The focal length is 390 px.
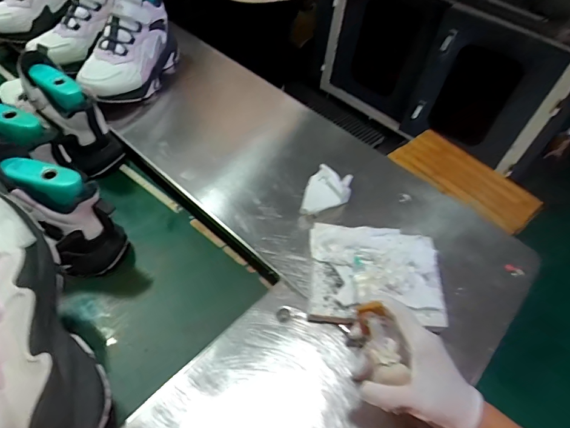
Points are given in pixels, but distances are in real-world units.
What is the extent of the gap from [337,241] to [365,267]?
0.157ft

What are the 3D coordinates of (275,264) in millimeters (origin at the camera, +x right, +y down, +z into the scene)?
(-12, 64, 503)

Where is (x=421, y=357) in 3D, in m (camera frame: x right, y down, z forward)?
(0.127, 0.134, 0.367)

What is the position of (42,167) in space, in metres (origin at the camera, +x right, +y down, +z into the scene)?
(-0.264, -0.050, 0.428)

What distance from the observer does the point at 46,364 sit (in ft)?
1.026

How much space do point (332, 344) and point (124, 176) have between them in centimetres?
40.7

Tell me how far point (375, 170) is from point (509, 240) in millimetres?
217

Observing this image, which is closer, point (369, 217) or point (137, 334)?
point (137, 334)

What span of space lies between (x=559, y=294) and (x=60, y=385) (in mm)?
508

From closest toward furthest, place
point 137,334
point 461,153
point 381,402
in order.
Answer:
point 381,402, point 137,334, point 461,153

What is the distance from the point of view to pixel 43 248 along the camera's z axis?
38.5 cm

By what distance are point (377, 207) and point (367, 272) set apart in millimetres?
153

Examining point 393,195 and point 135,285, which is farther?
point 393,195

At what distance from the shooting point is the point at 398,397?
340 mm

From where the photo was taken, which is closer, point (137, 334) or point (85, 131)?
point (137, 334)

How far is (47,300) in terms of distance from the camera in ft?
1.182

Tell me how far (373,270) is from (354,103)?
1.523 metres

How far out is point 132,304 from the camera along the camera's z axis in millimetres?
480

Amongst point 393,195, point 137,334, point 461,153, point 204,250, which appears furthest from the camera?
point 461,153

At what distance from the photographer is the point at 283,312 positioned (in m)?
0.460

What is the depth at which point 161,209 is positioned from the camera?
0.584 metres

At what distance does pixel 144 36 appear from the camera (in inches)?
25.78

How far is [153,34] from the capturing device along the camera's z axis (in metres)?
0.671
